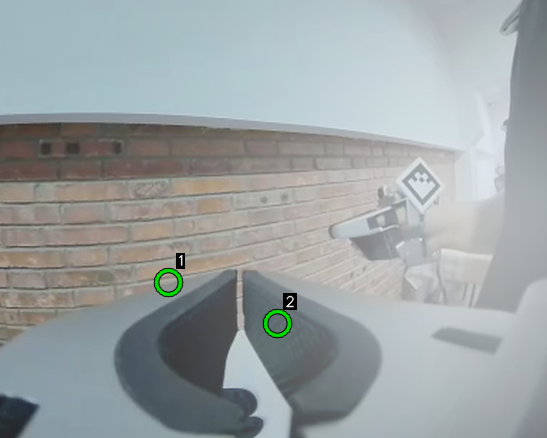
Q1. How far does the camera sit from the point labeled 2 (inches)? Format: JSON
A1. {"result_in": 3.6}

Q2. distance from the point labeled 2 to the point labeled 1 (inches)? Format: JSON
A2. {"result_in": 23.3}

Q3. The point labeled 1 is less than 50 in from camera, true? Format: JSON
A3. {"result": true}

